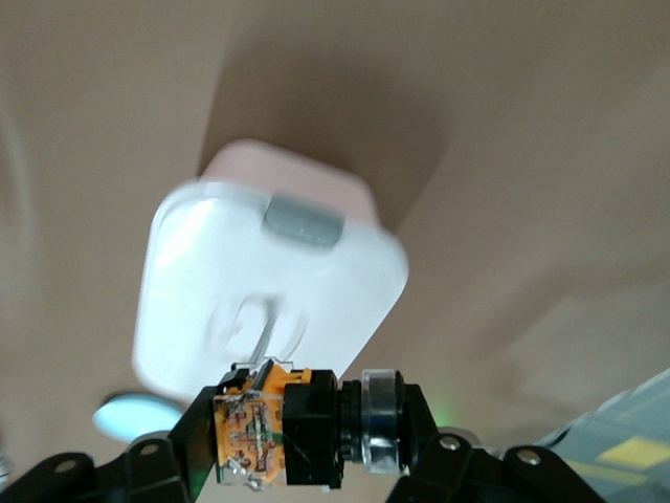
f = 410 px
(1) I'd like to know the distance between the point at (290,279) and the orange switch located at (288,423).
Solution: 249 mm.
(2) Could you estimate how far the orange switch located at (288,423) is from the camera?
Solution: 132 mm.
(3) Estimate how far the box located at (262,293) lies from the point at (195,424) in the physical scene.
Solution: 265 mm.
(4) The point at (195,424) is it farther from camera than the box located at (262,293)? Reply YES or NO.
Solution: NO.
